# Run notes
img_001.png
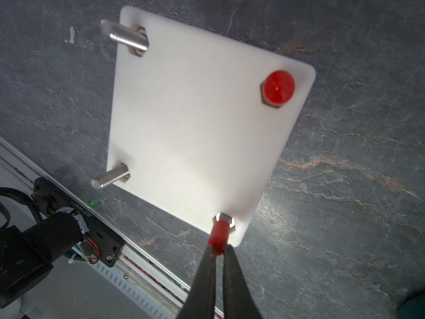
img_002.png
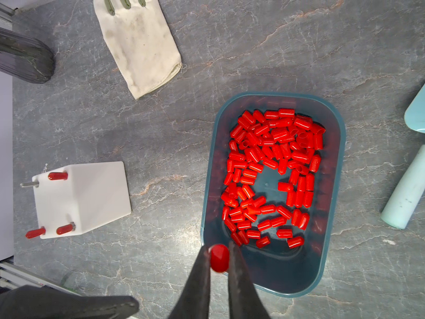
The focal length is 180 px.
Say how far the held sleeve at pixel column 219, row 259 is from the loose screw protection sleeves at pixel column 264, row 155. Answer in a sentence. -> The distance is about 0.220 m.
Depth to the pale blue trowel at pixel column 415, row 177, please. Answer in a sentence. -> I'd say 0.209 m.
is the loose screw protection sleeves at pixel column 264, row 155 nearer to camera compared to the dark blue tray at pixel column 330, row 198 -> No
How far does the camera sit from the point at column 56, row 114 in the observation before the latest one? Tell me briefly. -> Around 0.285 m.
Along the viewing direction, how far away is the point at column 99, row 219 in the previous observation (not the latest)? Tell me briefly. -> Roughly 0.328 m.
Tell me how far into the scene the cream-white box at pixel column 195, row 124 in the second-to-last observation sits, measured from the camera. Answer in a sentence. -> It's roughly 0.102 m from the lens.
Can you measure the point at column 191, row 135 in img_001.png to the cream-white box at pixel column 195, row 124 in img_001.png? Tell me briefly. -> Somewhere around 0.007 m.
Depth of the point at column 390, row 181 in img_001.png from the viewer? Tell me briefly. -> 0.174 m or so.
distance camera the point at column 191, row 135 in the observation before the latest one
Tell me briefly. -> Approximately 0.105 m.
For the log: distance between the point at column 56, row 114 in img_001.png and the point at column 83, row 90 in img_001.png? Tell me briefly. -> Straight line: 0.072 m.
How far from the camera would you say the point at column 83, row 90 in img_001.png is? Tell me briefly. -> Roughly 0.256 m.
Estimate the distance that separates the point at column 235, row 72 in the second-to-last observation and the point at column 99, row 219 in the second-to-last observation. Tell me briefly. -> Looks like 0.351 m.
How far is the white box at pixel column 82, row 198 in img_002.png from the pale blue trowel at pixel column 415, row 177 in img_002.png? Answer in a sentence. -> I get 0.478 m.
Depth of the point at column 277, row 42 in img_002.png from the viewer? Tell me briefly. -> Depth: 0.284 m.
